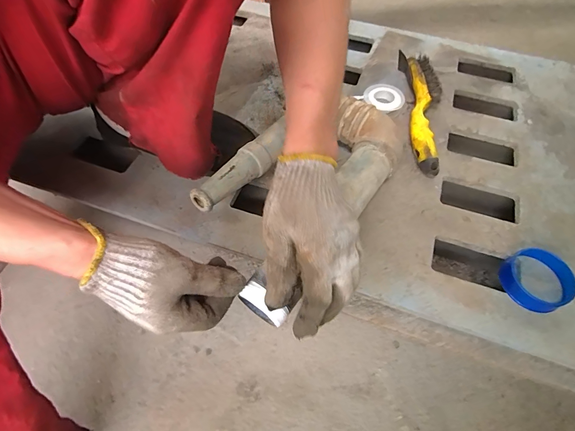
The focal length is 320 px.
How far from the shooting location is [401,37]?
0.68 m

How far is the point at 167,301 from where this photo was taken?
0.29 metres

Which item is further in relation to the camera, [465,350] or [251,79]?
[251,79]

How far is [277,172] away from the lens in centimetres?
31.6

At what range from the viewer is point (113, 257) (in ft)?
0.92

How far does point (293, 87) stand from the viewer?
0.34m

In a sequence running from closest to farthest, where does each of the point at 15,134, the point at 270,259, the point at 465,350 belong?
the point at 270,259
the point at 15,134
the point at 465,350

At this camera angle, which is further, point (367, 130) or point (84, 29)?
point (367, 130)

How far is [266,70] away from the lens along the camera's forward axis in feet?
2.08

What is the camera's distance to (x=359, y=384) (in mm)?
711

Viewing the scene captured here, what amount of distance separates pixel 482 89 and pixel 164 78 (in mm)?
579

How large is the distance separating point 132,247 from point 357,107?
0.35 m

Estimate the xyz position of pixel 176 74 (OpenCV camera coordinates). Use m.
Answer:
(-0.093, -0.119, 0.274)

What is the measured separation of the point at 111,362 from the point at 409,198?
2.553 ft

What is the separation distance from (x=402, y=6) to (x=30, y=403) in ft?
6.73

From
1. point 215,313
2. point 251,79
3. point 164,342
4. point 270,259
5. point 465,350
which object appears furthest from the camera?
point 164,342

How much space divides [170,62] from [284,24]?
16.1 cm

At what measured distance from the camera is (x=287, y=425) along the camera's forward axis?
2.225ft

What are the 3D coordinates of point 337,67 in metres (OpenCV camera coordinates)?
(0.052, -0.153, 0.335)

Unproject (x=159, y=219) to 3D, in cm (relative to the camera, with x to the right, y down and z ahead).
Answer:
(-17.7, 0.5, 45.4)

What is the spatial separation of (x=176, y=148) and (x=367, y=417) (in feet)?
2.13

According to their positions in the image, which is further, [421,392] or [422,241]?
[421,392]

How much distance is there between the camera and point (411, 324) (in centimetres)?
47.9
